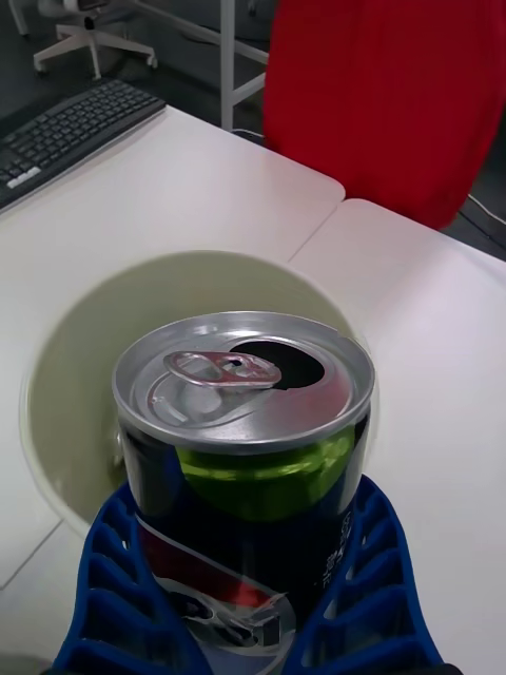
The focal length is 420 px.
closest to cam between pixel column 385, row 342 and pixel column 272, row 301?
Pixel column 272, row 301
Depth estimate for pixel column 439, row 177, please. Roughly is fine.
Roughly 0.66 meters
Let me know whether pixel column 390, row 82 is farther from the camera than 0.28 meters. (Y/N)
Y
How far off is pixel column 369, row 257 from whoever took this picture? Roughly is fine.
Roughly 0.61 meters
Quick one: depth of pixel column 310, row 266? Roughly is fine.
Roughly 0.60 meters
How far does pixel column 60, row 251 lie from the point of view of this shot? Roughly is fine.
Roughly 0.60 meters
